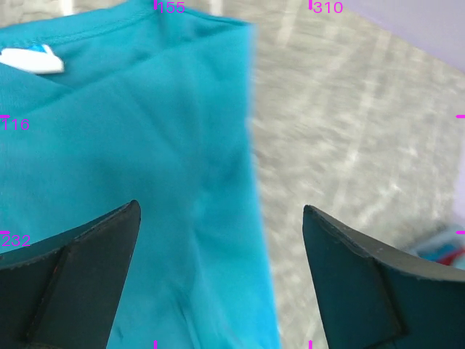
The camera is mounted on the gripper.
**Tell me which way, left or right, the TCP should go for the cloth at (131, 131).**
left

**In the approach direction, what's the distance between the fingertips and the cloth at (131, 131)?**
5.7 cm

